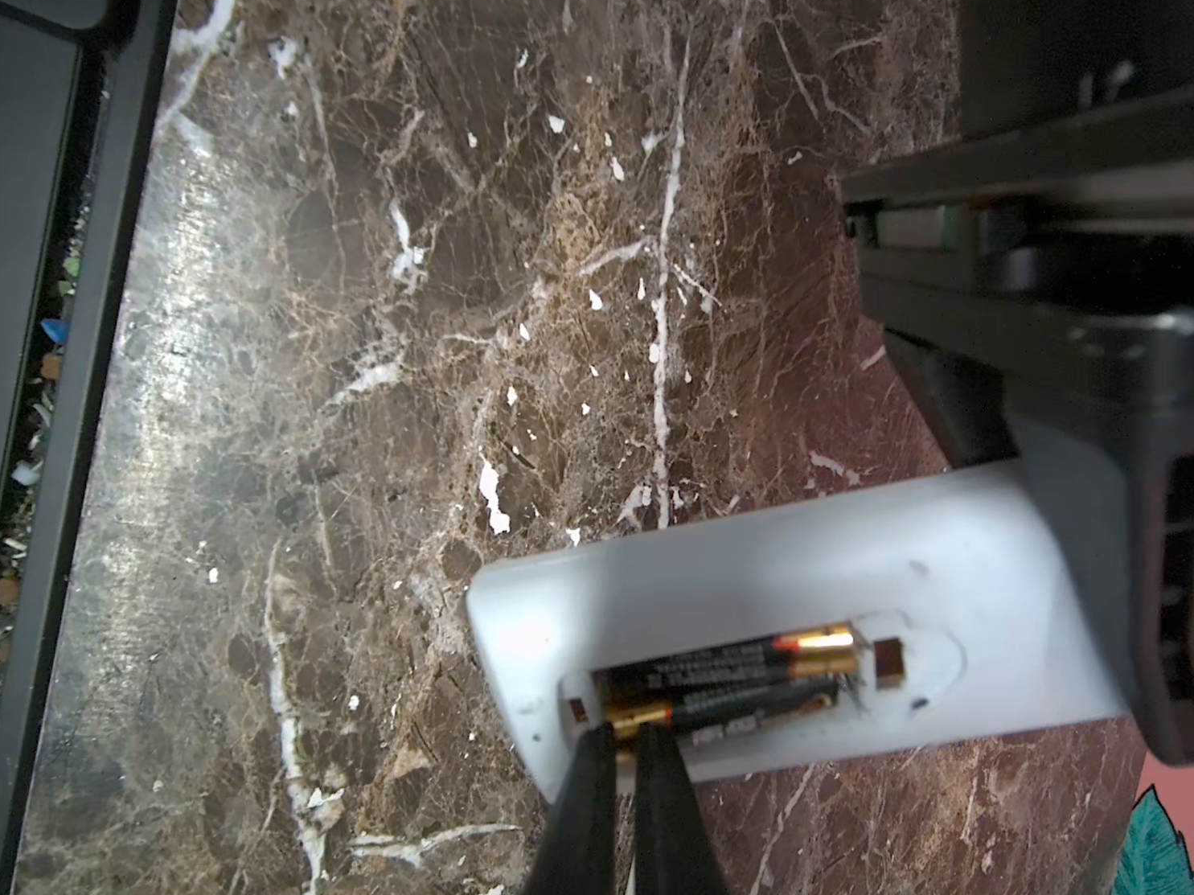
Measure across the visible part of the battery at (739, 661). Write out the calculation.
Physical size: about 4.4 cm
Endpoints: (596, 679), (854, 648)
Size in the image = sqrt((854 - 596)^2 + (679 - 648)^2) = 260 px
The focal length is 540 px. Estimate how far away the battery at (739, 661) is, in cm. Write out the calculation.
Distance from the camera = focal length * physical size / size in the image = 540 * 4.4 / 260 = 9.1 cm
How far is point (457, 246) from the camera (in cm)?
22.2
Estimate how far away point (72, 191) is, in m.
0.180
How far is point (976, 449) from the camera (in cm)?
10.0
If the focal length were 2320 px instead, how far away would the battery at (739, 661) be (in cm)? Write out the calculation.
Distance from the camera = focal length * physical size / size in the image = 2320 * 4.4 / 260 = 39.3 cm
